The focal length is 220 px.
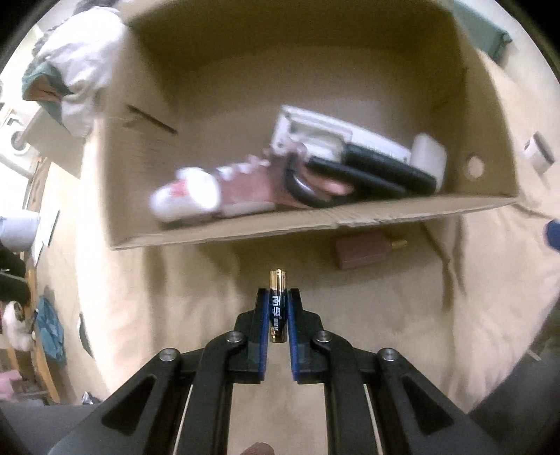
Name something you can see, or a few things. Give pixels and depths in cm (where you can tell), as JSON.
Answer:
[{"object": "white bottle", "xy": [186, 198], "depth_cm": 13.0}, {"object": "cardboard box", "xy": [245, 233]}, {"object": "pink shoe", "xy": [242, 182], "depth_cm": 14.3}, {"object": "small brown bottle", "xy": [364, 250], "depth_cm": 15.6}]

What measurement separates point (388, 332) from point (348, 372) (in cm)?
11.4

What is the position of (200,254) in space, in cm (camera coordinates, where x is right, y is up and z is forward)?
(-6.5, -1.4, 17.5)

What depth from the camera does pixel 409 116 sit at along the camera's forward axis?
15.8 cm

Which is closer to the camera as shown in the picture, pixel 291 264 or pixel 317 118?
pixel 317 118

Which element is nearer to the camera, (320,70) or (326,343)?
(326,343)

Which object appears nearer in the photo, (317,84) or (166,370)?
(166,370)

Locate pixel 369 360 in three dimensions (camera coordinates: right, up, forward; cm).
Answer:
(3.5, -4.6, 6.6)

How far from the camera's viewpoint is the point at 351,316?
0.152 metres

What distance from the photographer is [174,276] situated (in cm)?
17.2

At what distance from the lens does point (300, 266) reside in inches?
6.52

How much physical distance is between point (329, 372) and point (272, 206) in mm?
106

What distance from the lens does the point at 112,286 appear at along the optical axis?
0.572 ft

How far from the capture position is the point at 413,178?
0.393 feet

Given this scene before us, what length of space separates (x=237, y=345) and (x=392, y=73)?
26.4cm

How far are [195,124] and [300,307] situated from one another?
18.5 centimetres

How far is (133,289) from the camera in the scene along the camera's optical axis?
17.2 centimetres

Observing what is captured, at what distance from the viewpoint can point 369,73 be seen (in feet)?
0.510
